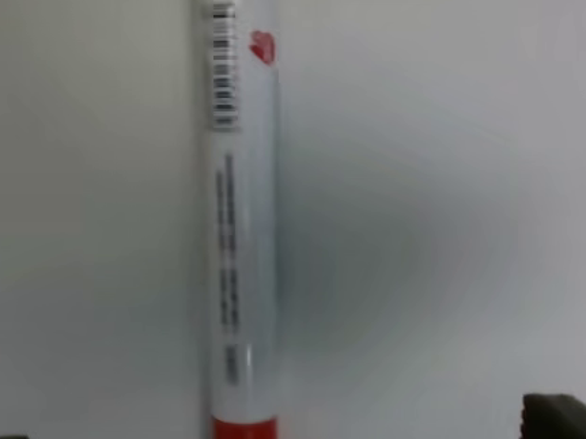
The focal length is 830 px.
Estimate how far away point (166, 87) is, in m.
0.19
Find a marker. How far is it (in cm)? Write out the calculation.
Pixel: (237, 11)
Endpoints: (209, 276), (275, 274)
Size in pixels = sqrt((275 - 209)^2 + (276 - 274)^2) = 66 px
Actual size: about 1.4 cm
Depth = focal length * actual size / size in pixels = 830 * 1.4 / 66 = 17.6 cm
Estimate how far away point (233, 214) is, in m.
0.17
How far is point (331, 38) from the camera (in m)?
0.18
